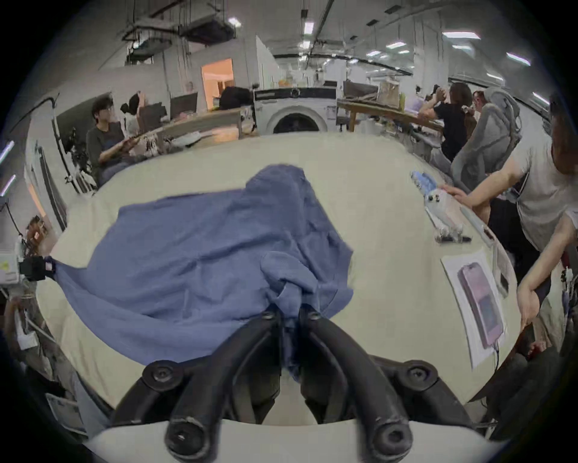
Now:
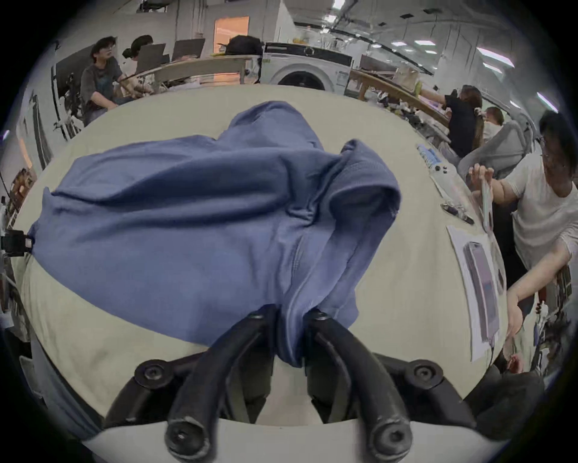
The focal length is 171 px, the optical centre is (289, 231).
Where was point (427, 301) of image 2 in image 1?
[420, 329]
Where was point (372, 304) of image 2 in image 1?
[373, 339]
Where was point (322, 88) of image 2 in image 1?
[315, 127]
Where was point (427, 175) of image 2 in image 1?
[421, 207]
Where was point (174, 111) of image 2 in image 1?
[190, 183]
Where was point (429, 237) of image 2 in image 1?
[422, 274]
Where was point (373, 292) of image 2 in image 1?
[374, 331]
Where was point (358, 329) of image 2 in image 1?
hidden
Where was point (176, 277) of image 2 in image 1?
hidden
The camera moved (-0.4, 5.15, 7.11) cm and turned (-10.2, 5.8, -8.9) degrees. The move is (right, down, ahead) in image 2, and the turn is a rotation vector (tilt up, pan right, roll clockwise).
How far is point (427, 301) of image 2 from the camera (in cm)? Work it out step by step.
Match in image 1: (420, 329)
Lens distortion: too large to triangulate
Depth ≈ 13.0 cm
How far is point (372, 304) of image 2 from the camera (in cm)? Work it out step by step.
Match in image 1: (373, 339)
Lens distortion: too large to triangulate
Depth ≈ 12.6 cm
